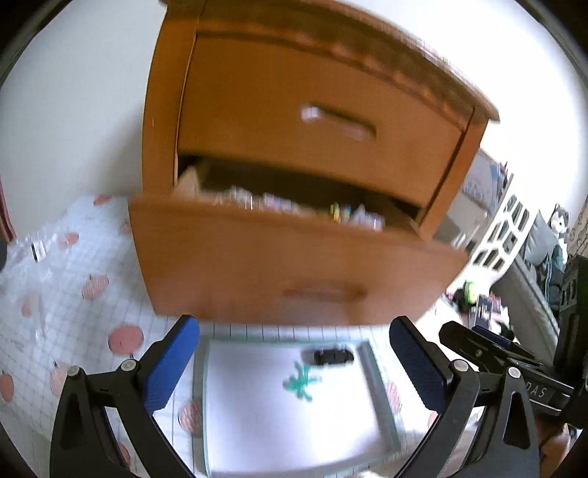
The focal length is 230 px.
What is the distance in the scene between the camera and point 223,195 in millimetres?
349

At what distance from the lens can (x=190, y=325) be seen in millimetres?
98

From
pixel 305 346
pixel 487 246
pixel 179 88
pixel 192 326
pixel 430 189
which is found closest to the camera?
pixel 192 326

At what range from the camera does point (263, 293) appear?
0.212m

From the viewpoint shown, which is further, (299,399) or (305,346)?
(305,346)

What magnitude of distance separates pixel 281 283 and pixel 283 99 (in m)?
0.193

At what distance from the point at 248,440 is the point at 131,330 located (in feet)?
0.849

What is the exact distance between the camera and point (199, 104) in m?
0.192

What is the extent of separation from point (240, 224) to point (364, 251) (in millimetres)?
108

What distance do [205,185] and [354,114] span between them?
26.5cm

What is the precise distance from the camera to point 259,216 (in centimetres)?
16.1

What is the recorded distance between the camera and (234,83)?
18.3cm

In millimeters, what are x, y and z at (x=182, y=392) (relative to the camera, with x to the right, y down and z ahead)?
(-163, 206, 255)

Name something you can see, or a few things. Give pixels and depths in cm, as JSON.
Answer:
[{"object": "black toy car", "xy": [327, 355], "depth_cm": 34.4}, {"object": "white tray", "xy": [257, 434], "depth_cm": 23.8}]

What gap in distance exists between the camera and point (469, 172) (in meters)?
0.570

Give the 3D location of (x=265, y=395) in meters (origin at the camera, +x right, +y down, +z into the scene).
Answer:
(-0.041, 0.215, 0.290)

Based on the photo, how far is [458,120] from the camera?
0.218m

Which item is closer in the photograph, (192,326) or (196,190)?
(192,326)
